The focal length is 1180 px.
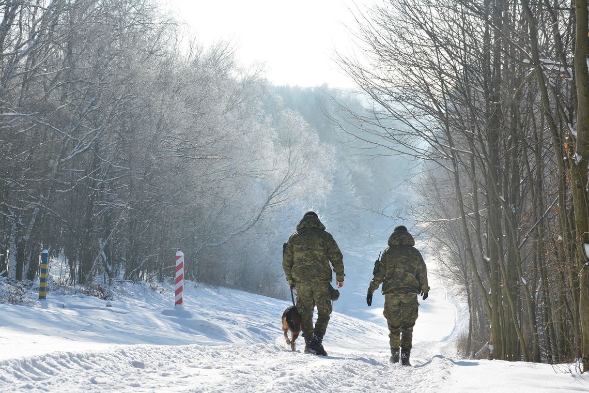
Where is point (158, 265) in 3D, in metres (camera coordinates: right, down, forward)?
(-5.49, 2.79, 47.87)

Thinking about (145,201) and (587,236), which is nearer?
(587,236)

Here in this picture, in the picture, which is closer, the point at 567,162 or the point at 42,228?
the point at 567,162

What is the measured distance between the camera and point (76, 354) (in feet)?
33.4

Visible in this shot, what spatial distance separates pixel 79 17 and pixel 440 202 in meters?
15.2

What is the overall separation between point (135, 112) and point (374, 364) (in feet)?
84.7

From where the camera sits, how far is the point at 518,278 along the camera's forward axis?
60.2 ft

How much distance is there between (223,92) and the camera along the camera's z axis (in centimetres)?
5328

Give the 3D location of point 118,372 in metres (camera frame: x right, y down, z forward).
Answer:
(-1.46, 1.46, 9.80)

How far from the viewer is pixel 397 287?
16.5 metres

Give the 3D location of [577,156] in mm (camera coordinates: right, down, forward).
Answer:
(2321, -324, 9687)

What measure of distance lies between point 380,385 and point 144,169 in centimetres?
2777

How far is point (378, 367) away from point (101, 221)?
2674 cm

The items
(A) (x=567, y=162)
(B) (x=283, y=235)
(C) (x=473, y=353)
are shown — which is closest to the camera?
(A) (x=567, y=162)

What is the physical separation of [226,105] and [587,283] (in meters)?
44.1

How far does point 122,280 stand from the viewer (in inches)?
1556

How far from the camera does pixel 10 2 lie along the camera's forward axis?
25.5m

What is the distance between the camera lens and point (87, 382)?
886cm

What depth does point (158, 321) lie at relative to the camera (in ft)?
73.1

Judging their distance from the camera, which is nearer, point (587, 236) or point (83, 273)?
point (587, 236)

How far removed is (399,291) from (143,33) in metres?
20.9

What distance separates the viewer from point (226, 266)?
62.7 m

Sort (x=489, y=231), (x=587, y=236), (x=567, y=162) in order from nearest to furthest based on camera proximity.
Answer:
1. (x=587, y=236)
2. (x=567, y=162)
3. (x=489, y=231)
